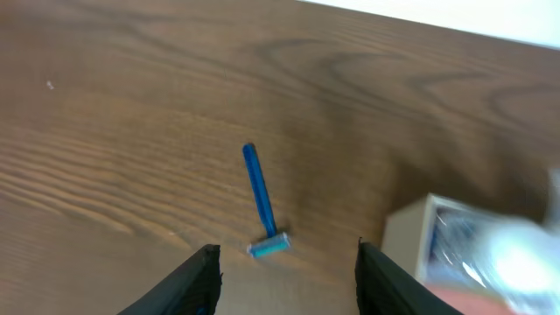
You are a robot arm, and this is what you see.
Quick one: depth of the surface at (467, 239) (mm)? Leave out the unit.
183
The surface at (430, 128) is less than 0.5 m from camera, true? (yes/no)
Yes.
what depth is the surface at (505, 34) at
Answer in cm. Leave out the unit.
37.0
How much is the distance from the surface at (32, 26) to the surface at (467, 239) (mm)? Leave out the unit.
543
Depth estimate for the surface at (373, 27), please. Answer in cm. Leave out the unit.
37.9
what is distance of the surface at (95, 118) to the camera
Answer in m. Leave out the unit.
0.327
